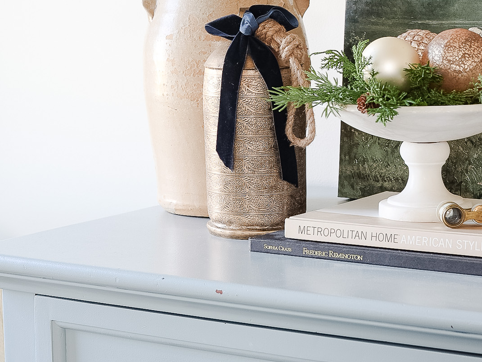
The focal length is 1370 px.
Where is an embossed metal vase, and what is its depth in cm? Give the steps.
Location: (252, 157)
Edges: (227, 41), (256, 235)
Size in the image = sqrt((256 - 227)**2 + (235 - 41)**2) = 196 px
Physical size ~ 23.0 cm
Depth = focal length * physical size / size in the image = 1370 * 23.0 / 196 = 160.8 cm
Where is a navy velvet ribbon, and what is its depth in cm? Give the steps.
Location: (234, 78)
Edges: (247, 10), (283, 179)
Size in the image = sqrt((283 - 247)**2 + (179 - 10)**2) = 173 px
Physical size ~ 20.1 cm
Depth = focal length * physical size / size in the image = 1370 * 20.1 / 173 = 159.2 cm
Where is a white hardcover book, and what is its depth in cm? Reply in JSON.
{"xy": [448, 240], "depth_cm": 147.0}
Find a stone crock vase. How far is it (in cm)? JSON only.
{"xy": [191, 47], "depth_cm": 171.3}
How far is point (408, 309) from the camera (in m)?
1.35
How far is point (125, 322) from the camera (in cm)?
152.6
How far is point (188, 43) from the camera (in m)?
1.72
